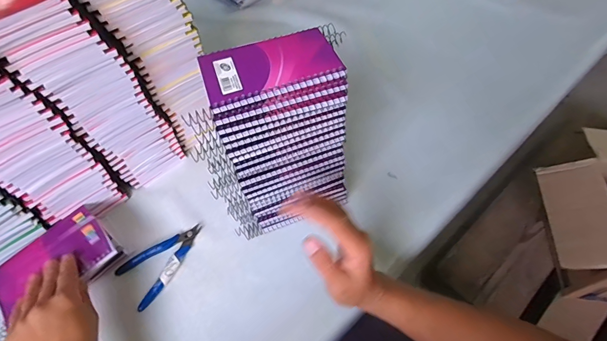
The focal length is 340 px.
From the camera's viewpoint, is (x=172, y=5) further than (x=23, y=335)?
Yes

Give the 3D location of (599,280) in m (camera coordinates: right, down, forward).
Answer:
(0.750, 0.279, 0.866)

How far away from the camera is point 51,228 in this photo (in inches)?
18.00

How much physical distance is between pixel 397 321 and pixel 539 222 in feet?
3.366

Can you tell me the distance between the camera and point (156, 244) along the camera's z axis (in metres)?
0.481

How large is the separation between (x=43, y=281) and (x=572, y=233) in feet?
3.498

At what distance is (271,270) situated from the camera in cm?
45.7

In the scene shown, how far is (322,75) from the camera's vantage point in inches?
12.52

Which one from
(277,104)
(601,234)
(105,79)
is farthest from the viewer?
(601,234)

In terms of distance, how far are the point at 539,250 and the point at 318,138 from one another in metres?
0.976

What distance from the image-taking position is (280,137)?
1.161ft

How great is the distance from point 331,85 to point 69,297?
1.135 ft

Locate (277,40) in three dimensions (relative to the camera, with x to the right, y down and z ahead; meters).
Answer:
(-0.027, -0.136, 0.356)

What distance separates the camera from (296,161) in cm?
39.7

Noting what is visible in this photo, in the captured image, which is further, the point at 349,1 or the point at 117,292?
the point at 349,1

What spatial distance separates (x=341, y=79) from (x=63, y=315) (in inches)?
14.27

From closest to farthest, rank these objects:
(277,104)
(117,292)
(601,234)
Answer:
(277,104)
(117,292)
(601,234)

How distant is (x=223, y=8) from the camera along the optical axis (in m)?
0.810

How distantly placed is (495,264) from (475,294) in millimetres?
116

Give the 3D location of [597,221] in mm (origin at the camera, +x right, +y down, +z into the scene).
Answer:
(711, 125, 829)

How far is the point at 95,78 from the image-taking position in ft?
1.269

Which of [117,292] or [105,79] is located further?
[117,292]

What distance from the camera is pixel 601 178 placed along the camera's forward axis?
86.6 cm
